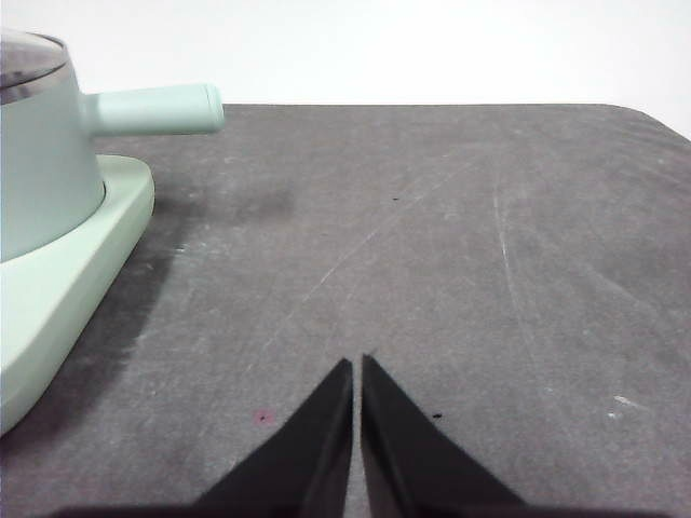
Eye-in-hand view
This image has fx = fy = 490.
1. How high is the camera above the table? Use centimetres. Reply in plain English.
The lens's height over the table is 20.8 cm.
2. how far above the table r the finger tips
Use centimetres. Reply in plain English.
To bring its tips level with the table, the hand must descend 11.4 cm.
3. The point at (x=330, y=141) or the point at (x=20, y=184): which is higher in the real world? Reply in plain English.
Of the point at (x=330, y=141) and the point at (x=20, y=184), the point at (x=20, y=184) is higher.
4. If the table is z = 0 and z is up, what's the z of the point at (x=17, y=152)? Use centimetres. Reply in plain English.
Measured up from the table, the point at (x=17, y=152) is at 10.9 cm.
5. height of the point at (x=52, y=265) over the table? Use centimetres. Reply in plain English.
Measured up from the table, the point at (x=52, y=265) is at 5.4 cm.
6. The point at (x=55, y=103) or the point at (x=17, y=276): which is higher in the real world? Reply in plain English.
The one that's higher is the point at (x=55, y=103).
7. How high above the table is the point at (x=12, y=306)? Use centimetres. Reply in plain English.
The point at (x=12, y=306) is 5.4 cm above the table.
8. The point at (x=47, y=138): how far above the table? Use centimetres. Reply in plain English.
Relative to the table, the height of the point at (x=47, y=138) is 11.0 cm.
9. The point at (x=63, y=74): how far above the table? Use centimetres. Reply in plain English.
The point at (x=63, y=74) is 13.7 cm above the table.
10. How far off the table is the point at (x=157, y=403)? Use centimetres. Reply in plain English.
Measured up from the table, the point at (x=157, y=403) is at 0.0 cm.
